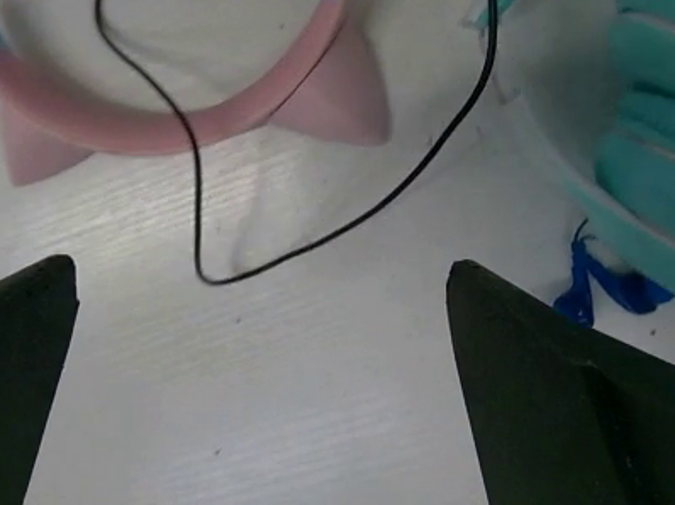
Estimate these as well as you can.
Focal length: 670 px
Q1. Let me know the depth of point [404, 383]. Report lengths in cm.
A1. About 29.4 centimetres.

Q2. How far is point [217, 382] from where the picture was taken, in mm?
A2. About 305 millimetres.

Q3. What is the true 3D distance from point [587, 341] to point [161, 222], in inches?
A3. About 8.8 inches.

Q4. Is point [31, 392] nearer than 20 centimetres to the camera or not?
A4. Yes.

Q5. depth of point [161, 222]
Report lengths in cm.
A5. About 29.1 centimetres.

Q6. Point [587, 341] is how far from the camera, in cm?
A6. About 10.1 centimetres.

